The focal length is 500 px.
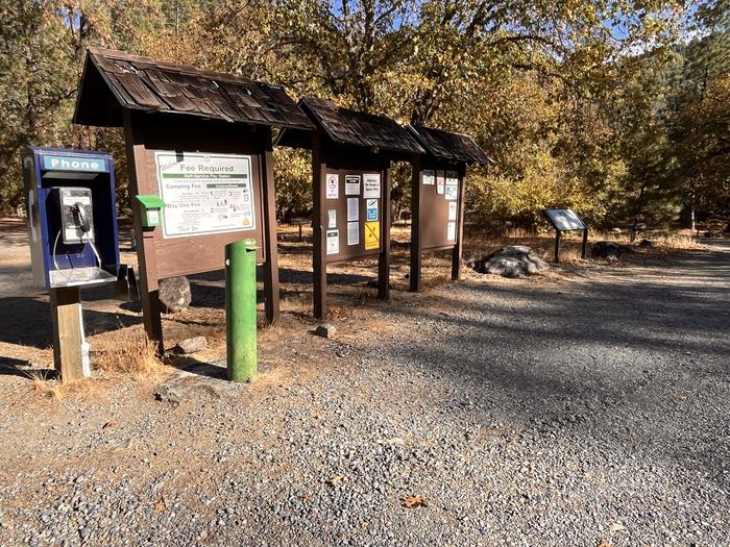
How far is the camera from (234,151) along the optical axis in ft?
17.4

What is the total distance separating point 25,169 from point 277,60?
29.1 feet

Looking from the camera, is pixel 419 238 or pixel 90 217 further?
pixel 419 238

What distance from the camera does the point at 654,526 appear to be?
250 cm

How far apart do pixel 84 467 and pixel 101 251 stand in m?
2.16

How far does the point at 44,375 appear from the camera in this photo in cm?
439

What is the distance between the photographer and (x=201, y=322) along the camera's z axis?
21.6ft

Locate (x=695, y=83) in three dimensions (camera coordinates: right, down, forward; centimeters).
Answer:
(2008, -1154, 3041)

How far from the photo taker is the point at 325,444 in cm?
328

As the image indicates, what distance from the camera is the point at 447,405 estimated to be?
12.8ft

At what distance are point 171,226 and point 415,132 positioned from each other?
4.46 meters

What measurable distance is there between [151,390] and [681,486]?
374cm

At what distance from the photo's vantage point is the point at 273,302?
19.6 feet

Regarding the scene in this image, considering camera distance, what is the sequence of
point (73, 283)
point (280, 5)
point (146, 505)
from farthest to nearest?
1. point (280, 5)
2. point (73, 283)
3. point (146, 505)

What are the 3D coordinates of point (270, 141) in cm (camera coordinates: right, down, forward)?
(-106, -148, 559)

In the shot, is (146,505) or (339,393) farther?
(339,393)

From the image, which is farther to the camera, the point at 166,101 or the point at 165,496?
the point at 166,101

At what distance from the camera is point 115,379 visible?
4270 mm

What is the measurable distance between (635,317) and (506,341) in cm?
237

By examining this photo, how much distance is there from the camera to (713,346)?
5445 millimetres

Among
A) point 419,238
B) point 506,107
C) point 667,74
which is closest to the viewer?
point 419,238

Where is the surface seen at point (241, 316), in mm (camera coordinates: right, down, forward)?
(-1054, 365, 4266)

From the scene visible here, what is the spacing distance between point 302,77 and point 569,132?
6.90 m
